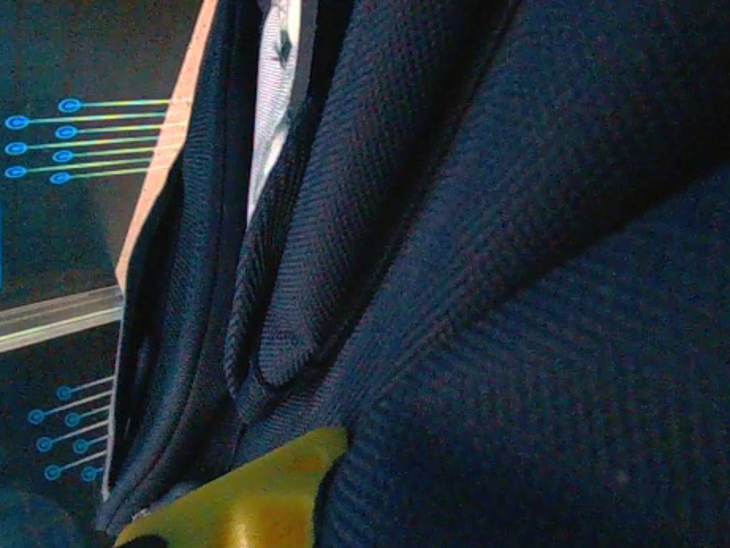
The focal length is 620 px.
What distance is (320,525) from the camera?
6.8cm

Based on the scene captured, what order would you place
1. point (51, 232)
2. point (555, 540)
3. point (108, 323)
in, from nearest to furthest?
1. point (555, 540)
2. point (51, 232)
3. point (108, 323)

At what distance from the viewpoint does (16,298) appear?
0.777 meters

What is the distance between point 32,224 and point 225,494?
2.156ft

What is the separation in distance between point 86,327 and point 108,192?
0.290 metres

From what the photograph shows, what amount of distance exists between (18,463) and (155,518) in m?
0.830

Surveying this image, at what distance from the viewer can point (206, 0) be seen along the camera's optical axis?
454mm

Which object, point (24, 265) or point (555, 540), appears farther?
point (24, 265)

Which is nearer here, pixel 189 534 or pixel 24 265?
pixel 189 534

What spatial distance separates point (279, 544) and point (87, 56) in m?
0.475

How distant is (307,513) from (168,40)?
0.483 metres

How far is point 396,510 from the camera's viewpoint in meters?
0.068

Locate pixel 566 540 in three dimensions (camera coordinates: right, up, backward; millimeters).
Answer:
(20, -26, -62)

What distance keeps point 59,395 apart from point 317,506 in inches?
33.51

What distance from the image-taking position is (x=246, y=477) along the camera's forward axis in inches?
3.03

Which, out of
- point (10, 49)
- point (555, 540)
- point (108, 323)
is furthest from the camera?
point (108, 323)

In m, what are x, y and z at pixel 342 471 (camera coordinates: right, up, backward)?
(-0.003, -0.024, -0.078)

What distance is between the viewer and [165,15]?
45.3cm

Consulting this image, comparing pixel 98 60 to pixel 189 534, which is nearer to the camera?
pixel 189 534

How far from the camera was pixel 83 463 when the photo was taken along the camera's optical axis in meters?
0.797

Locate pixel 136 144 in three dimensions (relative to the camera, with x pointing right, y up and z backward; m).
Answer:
(-0.219, 0.124, -0.587)

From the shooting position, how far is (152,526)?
66mm

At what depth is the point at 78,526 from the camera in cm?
76.8
